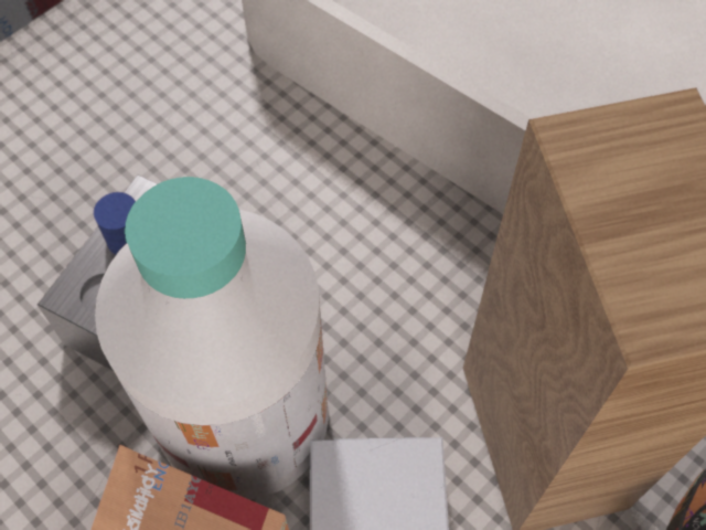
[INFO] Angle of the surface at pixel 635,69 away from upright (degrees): 90
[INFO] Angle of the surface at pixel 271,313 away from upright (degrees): 35
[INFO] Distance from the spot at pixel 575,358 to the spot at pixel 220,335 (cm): 10
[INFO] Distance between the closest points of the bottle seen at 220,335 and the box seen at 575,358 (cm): 6
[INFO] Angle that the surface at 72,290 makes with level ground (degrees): 0
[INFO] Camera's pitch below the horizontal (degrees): 61
